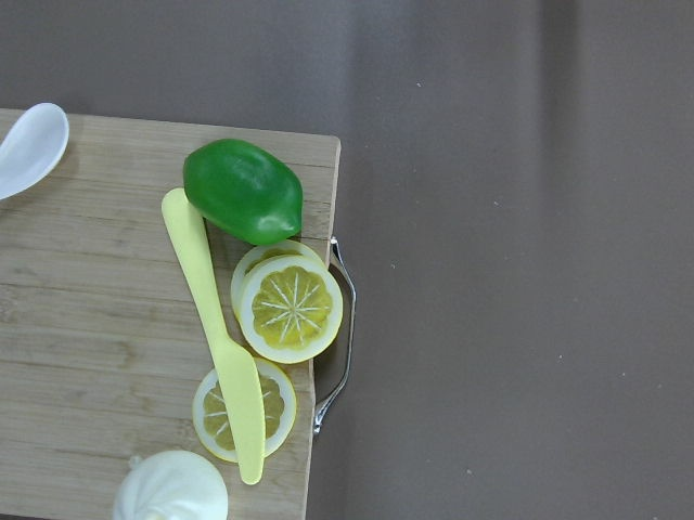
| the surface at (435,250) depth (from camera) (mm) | 315 |
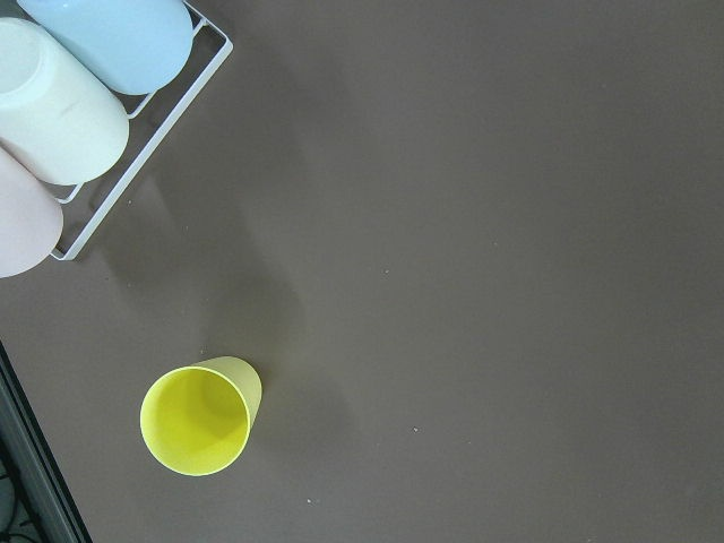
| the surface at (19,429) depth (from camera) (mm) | 441 |
